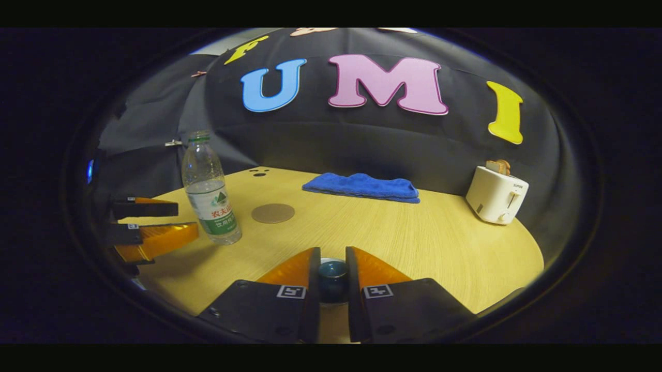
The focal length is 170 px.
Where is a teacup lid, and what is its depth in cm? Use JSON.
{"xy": [332, 274], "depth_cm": 10.2}
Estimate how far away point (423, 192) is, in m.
0.538
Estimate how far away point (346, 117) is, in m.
0.523
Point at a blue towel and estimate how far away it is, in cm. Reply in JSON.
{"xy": [362, 187], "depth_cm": 52.8}
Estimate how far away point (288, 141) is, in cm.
65.7
